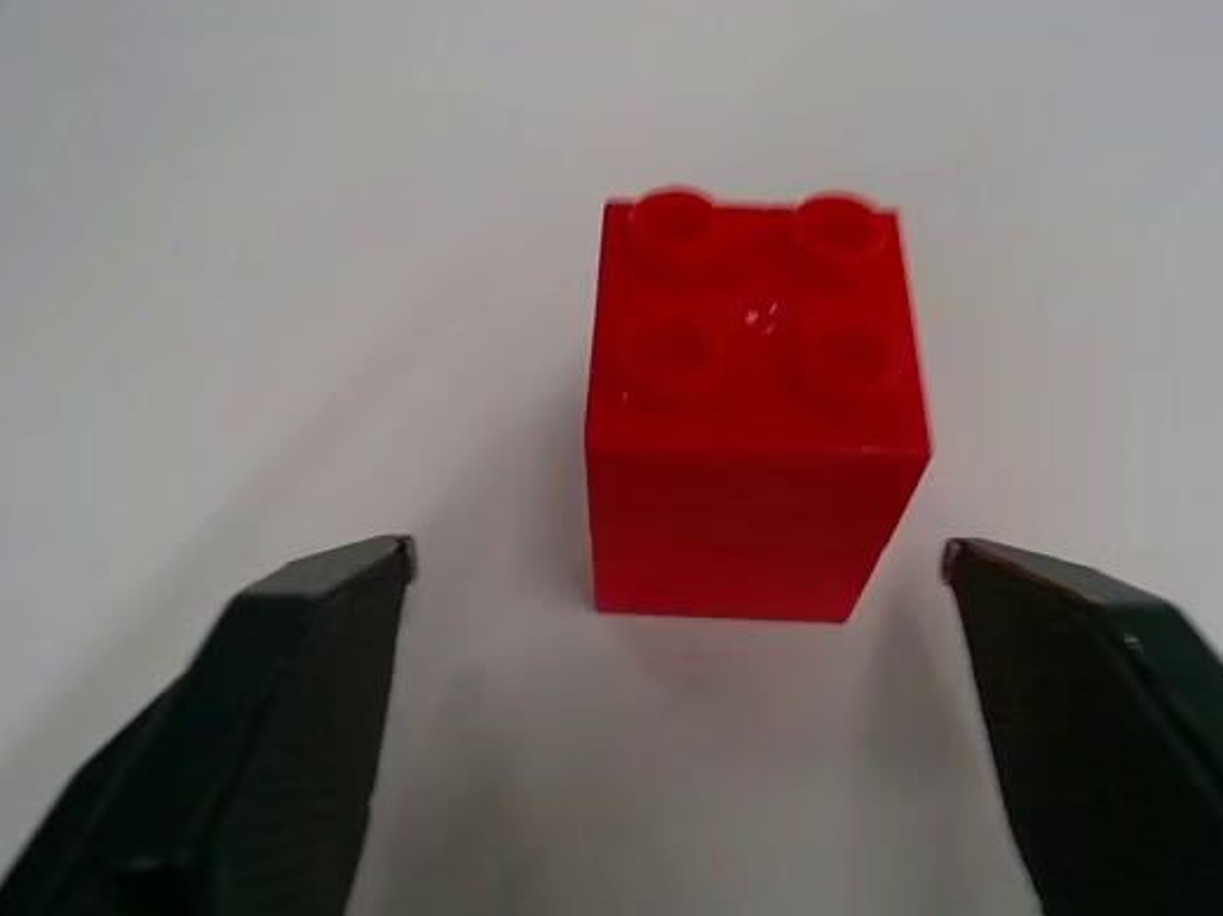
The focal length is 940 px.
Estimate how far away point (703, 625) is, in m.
0.117
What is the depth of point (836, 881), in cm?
10.0
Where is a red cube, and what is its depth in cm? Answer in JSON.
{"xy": [759, 447], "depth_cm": 8.8}
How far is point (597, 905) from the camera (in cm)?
9.9
